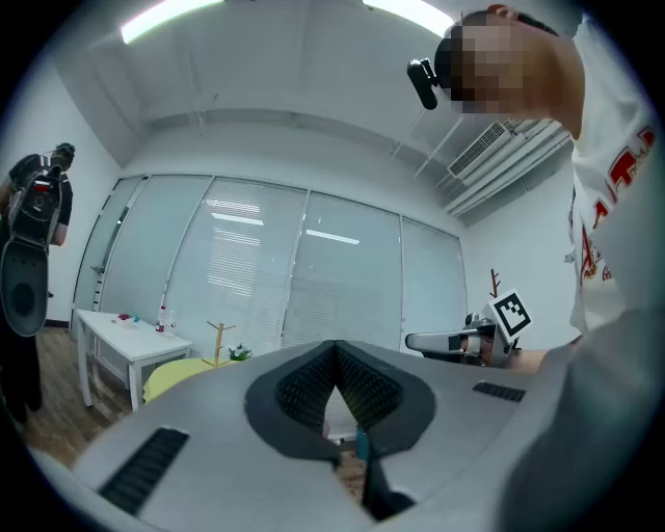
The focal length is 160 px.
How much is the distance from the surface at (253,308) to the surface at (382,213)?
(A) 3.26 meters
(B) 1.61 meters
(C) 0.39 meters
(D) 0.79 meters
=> B
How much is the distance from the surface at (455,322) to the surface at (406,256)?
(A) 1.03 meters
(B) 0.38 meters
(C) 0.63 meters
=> A
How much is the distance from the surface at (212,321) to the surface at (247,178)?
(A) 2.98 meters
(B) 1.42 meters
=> B
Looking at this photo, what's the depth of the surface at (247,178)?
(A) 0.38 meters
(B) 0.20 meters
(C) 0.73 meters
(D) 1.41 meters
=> D
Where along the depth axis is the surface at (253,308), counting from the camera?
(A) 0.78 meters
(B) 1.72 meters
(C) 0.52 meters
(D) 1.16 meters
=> D
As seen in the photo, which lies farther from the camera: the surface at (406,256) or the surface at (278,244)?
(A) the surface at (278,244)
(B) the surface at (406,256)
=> B
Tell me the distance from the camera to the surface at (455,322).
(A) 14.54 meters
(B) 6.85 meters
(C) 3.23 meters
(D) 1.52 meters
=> D
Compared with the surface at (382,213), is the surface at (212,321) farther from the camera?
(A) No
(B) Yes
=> A
